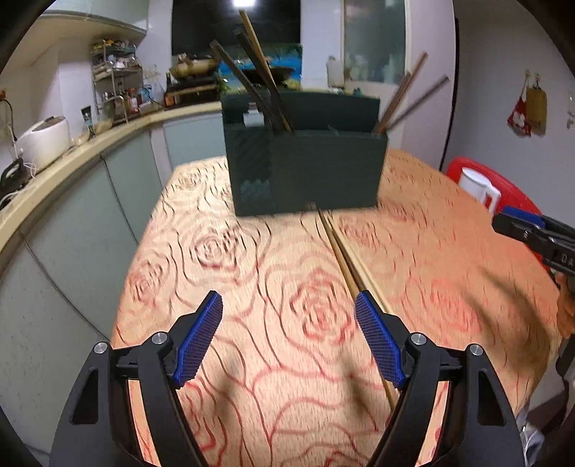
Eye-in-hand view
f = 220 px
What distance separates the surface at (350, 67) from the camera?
Looks like 44.8 inches.
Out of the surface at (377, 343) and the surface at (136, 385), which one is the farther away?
The farther one is the surface at (136, 385).
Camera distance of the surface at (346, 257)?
Estimated at 9.4 inches.
